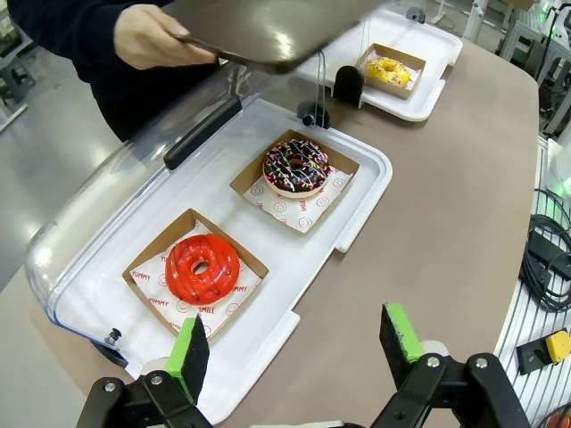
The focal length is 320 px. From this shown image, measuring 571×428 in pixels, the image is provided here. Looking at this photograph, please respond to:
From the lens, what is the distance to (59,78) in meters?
2.248

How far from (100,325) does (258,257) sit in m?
0.228

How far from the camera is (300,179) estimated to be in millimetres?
437

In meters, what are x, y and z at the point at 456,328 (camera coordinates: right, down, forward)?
(0.225, 0.144, 0.366)

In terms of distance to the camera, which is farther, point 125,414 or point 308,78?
point 308,78

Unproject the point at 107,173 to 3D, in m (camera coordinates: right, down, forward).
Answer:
(-0.163, -0.042, 0.266)

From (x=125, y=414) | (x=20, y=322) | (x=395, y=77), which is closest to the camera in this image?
(x=125, y=414)

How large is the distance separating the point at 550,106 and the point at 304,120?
2.329m

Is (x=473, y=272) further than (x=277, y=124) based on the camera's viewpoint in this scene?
No

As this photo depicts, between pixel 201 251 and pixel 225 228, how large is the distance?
0.064 m

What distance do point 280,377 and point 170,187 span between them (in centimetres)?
31.5

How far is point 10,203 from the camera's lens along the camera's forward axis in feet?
5.142

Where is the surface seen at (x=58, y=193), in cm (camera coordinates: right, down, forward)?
(-135.2, -15.3, 159.7)

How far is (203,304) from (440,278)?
0.310 meters

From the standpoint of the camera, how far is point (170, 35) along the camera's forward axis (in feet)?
0.845

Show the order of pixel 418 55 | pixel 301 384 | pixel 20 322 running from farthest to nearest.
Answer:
pixel 418 55 > pixel 20 322 > pixel 301 384

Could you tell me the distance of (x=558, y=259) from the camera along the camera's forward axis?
1.769ft

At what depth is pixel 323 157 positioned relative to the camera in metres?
0.456

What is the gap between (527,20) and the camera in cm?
124.2

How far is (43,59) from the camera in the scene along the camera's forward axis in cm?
252.5

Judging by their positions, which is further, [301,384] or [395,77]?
[395,77]

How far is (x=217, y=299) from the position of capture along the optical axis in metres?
0.363

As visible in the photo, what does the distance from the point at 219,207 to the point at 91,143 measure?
1.825 metres
